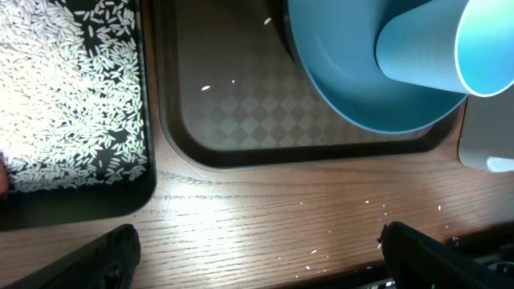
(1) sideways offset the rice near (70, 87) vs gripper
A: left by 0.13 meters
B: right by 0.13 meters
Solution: A
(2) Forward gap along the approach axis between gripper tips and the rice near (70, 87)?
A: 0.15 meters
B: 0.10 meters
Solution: B
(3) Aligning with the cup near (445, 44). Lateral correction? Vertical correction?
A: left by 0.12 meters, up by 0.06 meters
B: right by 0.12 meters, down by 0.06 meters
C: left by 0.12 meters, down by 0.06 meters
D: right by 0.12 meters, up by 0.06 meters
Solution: D
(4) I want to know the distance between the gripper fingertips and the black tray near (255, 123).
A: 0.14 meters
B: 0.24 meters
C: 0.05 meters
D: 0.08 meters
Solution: A
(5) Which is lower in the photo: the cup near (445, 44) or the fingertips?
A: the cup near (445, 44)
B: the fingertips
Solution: B
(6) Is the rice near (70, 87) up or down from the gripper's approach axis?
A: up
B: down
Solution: A
